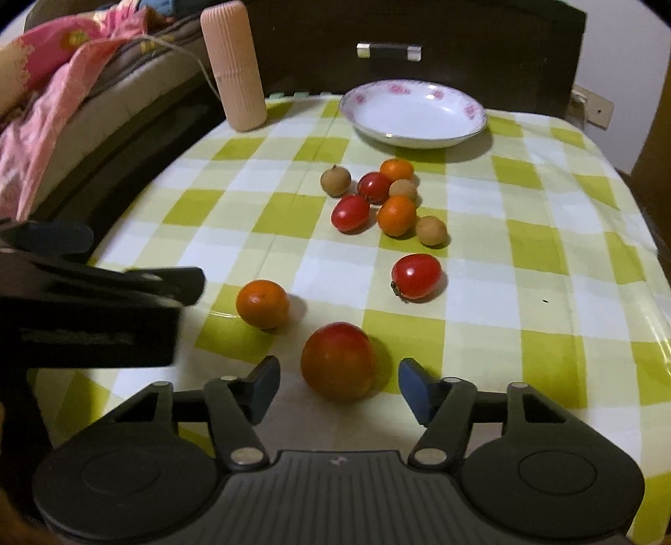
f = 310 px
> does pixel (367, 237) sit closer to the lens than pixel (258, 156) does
Yes
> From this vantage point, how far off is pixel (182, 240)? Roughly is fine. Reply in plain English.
The camera is 272 millimeters from pixel (182, 240).
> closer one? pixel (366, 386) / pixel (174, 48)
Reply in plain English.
The nearer one is pixel (366, 386).
